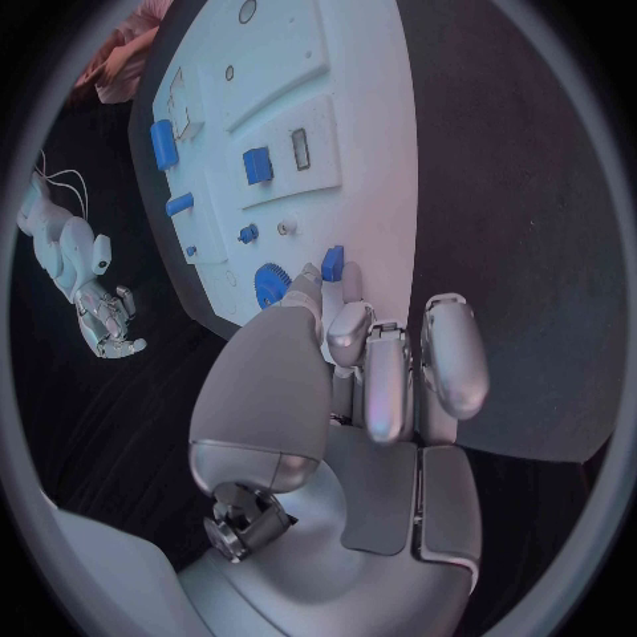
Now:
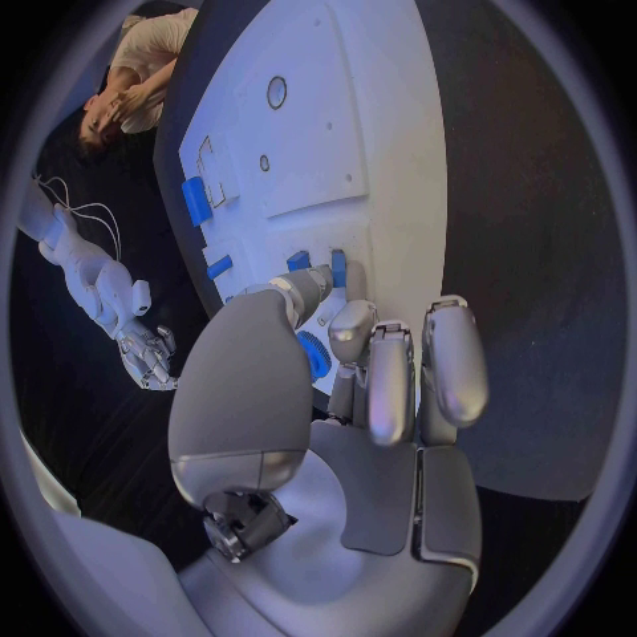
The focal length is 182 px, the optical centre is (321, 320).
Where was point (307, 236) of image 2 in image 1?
[267, 130]
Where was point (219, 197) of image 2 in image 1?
[184, 123]
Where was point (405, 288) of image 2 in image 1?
[375, 159]
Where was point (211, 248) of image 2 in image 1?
[175, 194]
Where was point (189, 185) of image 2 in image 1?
[157, 127]
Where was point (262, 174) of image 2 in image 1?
[226, 84]
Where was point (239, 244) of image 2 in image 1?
[201, 175]
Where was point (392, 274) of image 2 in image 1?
[358, 145]
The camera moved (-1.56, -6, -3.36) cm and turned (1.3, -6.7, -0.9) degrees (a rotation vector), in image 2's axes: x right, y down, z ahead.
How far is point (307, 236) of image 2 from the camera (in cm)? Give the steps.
Match in image 1: (267, 130)
Lens distortion: too large to triangulate
Depth by eye ≈ 14.8 cm
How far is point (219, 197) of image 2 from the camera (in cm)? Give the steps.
Match in image 1: (184, 123)
Lens distortion: too large to triangulate
Depth by eye ≈ 17.2 cm
